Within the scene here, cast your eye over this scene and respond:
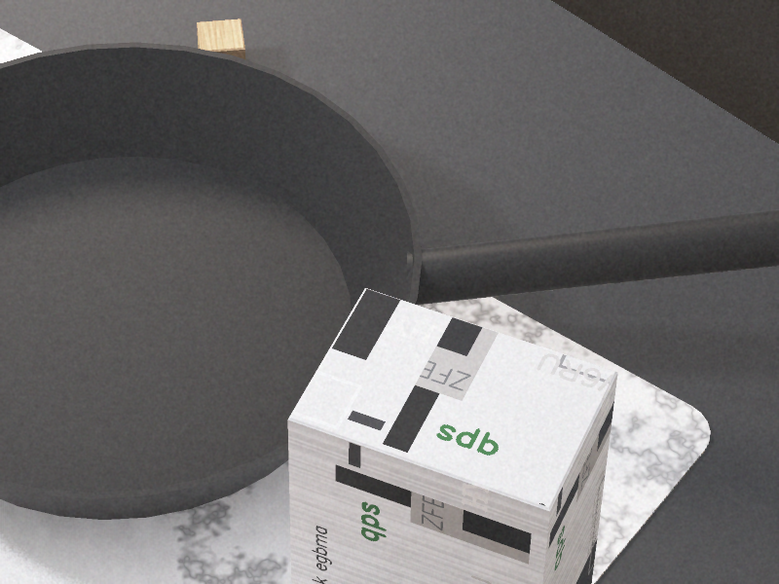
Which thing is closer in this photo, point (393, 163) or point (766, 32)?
point (393, 163)

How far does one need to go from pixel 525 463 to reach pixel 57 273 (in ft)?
1.042

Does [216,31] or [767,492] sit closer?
[767,492]

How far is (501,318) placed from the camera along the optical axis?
106.8cm

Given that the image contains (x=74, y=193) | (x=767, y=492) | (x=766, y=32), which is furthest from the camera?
(x=766, y=32)

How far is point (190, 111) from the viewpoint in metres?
1.112

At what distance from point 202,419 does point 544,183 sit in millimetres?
194

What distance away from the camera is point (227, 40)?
3.765 ft

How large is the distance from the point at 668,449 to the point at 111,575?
221 millimetres

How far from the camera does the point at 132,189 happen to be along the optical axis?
1.107 metres

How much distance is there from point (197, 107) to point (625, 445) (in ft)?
0.777

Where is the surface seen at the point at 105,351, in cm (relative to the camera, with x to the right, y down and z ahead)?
(-11.3, 2.4, 104.8)

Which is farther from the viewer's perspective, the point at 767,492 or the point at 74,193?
the point at 74,193

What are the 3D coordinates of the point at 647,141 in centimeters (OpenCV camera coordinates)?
(11.1, -6.5, 113.8)

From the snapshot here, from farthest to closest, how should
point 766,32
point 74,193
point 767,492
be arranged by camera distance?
point 766,32
point 74,193
point 767,492

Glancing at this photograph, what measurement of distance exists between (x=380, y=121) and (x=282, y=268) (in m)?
0.100

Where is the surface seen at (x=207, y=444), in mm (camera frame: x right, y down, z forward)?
(-70, 59, 1018)

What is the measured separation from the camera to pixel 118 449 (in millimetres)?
1016

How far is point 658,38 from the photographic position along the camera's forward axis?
1.423 meters

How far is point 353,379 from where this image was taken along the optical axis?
84.0 centimetres

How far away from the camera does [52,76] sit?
3.622 feet

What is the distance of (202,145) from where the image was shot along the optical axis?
3.658 ft

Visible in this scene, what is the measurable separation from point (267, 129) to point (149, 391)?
0.134 m
